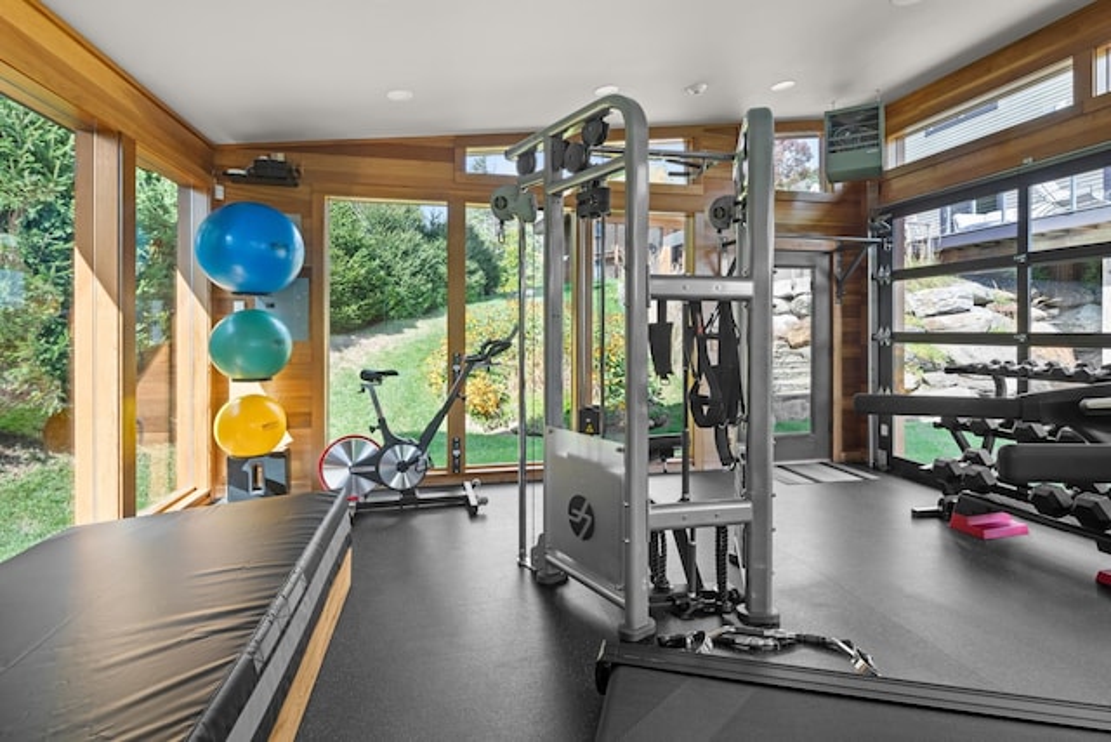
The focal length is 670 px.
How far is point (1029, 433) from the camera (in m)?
3.510
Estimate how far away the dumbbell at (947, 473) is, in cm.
381.6
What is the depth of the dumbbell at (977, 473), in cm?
371.2
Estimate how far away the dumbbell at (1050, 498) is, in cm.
318.4
